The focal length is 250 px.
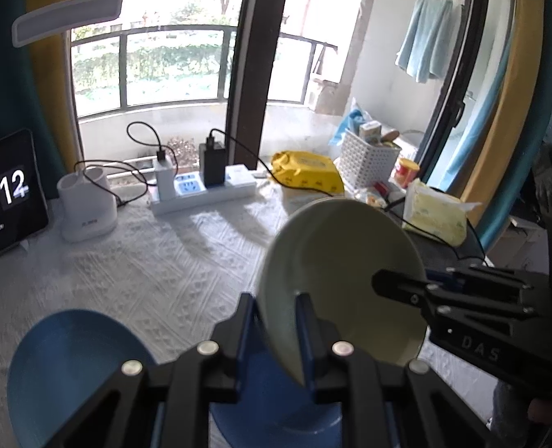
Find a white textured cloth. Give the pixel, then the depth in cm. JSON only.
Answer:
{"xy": [153, 269], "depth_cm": 29.3}

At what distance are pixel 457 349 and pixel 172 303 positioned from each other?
275 millimetres

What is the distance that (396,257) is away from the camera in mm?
159

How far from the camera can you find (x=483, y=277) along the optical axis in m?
0.12

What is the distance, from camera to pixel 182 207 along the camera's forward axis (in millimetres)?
388

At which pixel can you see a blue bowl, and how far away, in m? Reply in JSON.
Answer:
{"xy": [276, 425], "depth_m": 0.170}

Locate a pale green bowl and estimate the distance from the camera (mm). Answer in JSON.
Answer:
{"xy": [341, 269], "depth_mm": 170}

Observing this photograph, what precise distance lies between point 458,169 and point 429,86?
696mm

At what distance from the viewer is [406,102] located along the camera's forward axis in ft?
3.98

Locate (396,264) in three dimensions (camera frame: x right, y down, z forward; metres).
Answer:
(0.084, 0.027, 0.159)

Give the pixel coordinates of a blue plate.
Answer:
(71, 368)

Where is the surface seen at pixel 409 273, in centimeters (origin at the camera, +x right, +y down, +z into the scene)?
(9.1, 3.2, 15.3)

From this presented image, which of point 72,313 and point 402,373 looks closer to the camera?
point 402,373

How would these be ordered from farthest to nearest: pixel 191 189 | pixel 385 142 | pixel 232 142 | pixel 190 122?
pixel 190 122 > pixel 232 142 > pixel 385 142 > pixel 191 189

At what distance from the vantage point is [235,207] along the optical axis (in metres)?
0.41

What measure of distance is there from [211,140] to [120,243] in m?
0.21

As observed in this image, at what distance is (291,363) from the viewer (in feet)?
0.33

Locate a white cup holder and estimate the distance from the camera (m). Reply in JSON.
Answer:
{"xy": [87, 204], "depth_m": 0.309}

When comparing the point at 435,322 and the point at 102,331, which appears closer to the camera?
the point at 435,322

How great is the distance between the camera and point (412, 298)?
12.9 centimetres

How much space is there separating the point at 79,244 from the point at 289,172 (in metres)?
0.36

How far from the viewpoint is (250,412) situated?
0.576 ft
